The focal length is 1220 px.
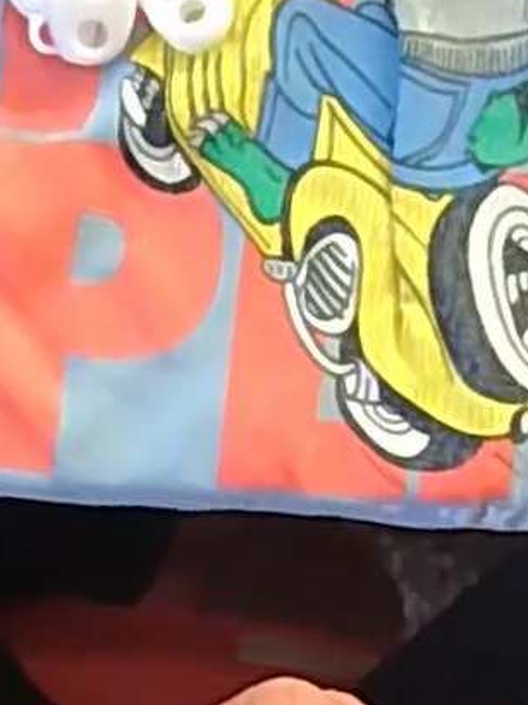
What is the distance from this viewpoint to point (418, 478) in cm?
22.5

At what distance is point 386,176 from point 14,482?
0.088 m

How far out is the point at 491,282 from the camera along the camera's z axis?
0.224 meters

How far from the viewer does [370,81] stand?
22.7 centimetres

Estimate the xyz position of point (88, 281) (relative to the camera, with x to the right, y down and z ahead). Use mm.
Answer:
(-32, -13, 226)

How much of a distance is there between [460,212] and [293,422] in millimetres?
50

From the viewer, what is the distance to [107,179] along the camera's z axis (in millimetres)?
224

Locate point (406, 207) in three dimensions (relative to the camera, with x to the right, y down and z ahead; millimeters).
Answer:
(27, -27, 225)

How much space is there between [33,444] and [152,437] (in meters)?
0.021

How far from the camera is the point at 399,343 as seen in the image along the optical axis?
0.225m

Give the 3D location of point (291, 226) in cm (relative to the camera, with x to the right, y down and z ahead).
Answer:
(0.5, -2.4, 22.6)

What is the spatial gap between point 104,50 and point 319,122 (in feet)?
0.136

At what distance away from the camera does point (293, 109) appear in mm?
225

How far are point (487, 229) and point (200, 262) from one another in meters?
0.054

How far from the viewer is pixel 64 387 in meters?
0.225

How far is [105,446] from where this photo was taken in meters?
0.226

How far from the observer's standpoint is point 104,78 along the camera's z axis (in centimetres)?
22.5
